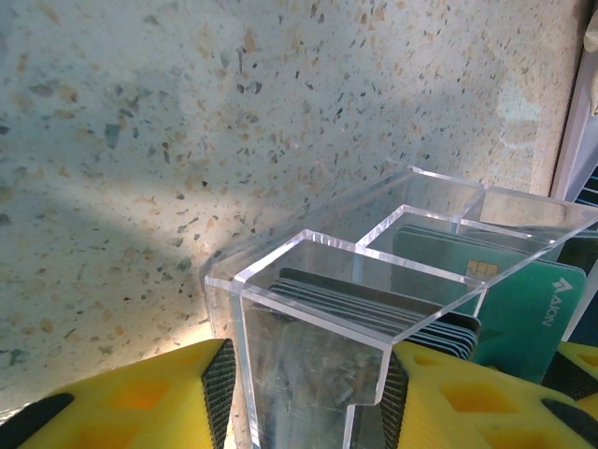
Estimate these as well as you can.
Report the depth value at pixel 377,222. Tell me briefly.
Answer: The camera is separated from pixel 377,222 by 129 mm.
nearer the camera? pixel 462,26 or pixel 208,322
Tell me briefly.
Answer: Of pixel 462,26 and pixel 208,322, the lower depth value goes to pixel 208,322.
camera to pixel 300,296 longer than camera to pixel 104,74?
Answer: Yes.
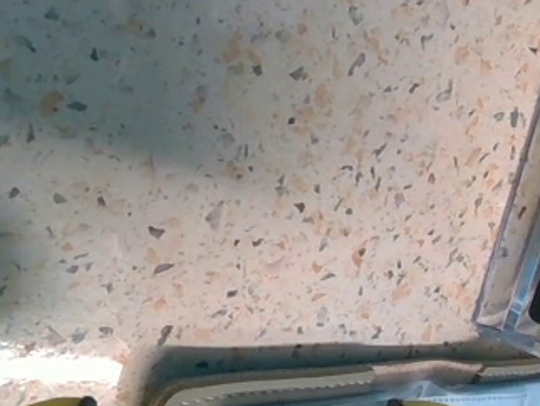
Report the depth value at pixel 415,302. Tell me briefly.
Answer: The camera is separated from pixel 415,302 by 164 mm.
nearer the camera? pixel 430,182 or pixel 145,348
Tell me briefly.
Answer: Of pixel 430,182 and pixel 145,348, the lower depth value goes to pixel 145,348.
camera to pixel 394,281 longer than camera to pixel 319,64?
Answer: Yes.
